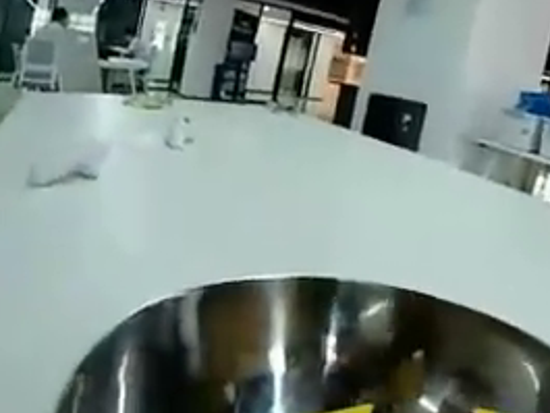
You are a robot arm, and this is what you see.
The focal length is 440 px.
**Question:** What is the depth value of the spot at (434, 254)? Report lengths in mm.
**Answer:** Approximately 514 mm

**Question:** What is the depth value of the spot at (79, 42)? Report lengths in mm.
**Answer:** Approximately 2136 mm

**Question:** What is the depth value of the spot at (331, 154)? Report lengths in mm.
**Answer:** Approximately 1056 mm

**Question:** What is the depth value of the spot at (135, 326)? Report lengths in mm.
**Answer:** Approximately 163 mm

**Question:** What is the depth value of the spot at (189, 200)? Report lengths in mm.
**Answer:** Approximately 586 mm

**Question:** What is the depth value of the spot at (488, 268)? Report lengths in mm.
**Answer:** Approximately 487 mm

**Question:** Checking: how far is the spot at (71, 331) from my camera right now? Report lengths in mm.
**Answer:** Approximately 285 mm

